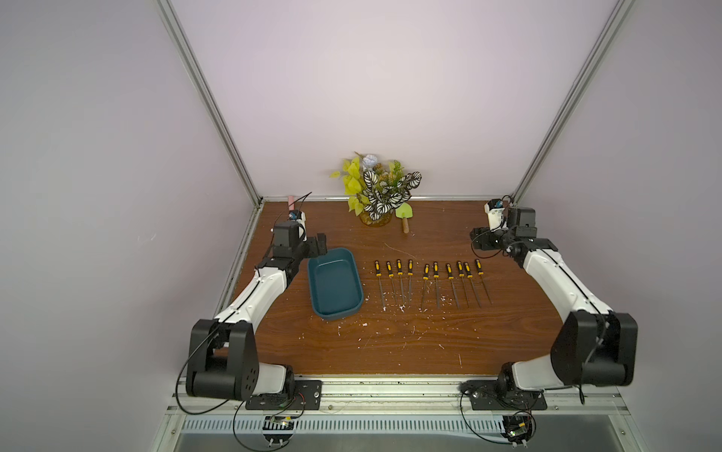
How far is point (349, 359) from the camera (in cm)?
81.8
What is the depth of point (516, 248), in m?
0.634
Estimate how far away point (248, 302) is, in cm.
50.3
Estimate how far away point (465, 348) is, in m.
0.835
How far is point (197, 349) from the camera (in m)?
0.429
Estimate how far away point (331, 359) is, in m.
0.821
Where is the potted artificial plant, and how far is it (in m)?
(373, 190), 0.901 m
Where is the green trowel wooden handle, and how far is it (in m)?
(405, 212), 1.193 m
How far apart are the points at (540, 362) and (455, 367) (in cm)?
29.3
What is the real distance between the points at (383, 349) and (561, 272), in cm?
53.6
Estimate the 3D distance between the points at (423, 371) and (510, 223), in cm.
48.8
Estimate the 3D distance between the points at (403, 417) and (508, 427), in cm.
27.4
